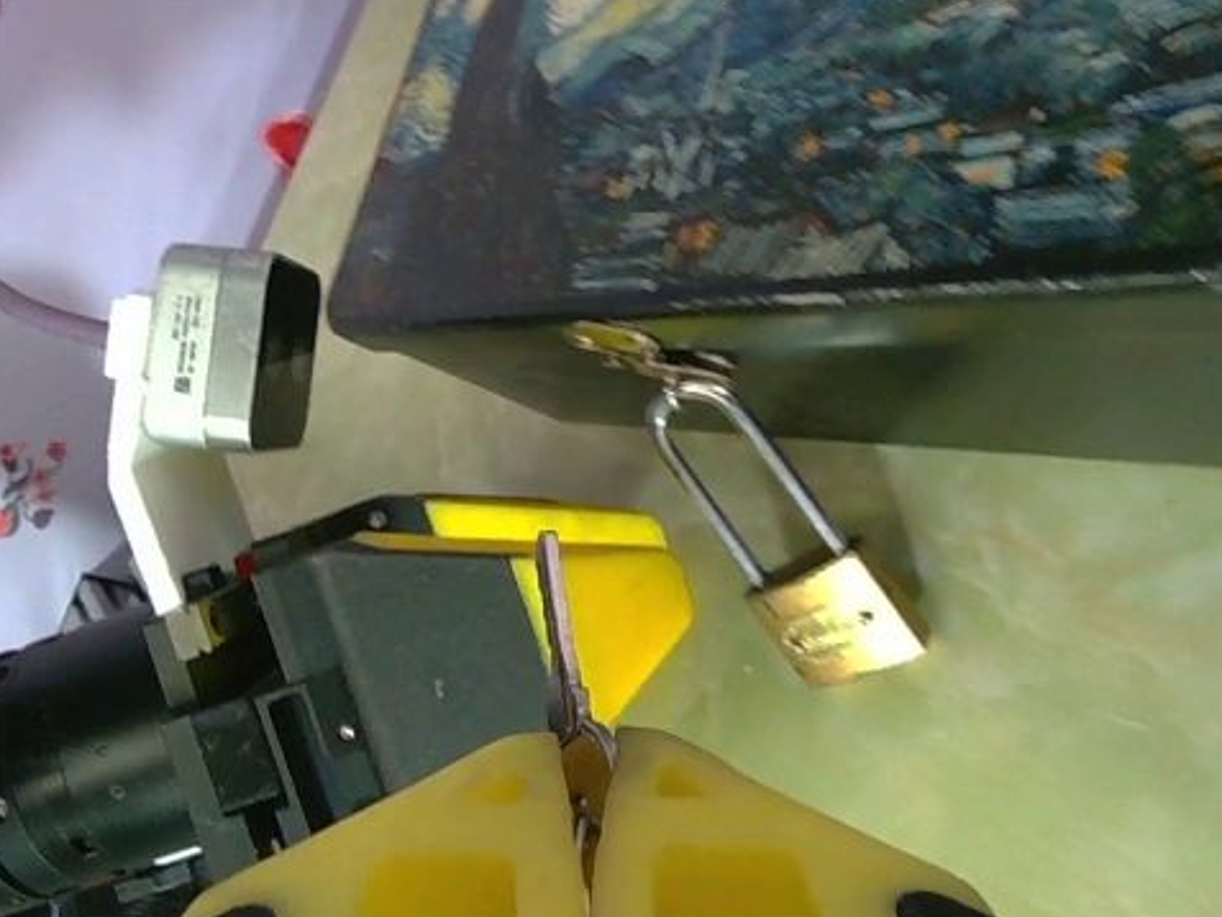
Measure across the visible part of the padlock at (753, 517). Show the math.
Actual size ≈ 7.3 cm
Endpoints: (655, 400), (880, 669)
Size in the image = √((880 - 655)² + (669 - 400)²) = 351 px
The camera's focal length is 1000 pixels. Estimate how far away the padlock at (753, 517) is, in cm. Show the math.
Depth = focal length × actual size / size in the image = 1000 × 7.3 / 351 = 20.8 cm
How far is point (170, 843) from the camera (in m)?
0.202
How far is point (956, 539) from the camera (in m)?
0.212
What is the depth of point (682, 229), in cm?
17.9
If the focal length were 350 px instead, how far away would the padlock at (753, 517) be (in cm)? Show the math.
Depth = focal length × actual size / size in the image = 350 × 7.3 / 351 = 7.3 cm
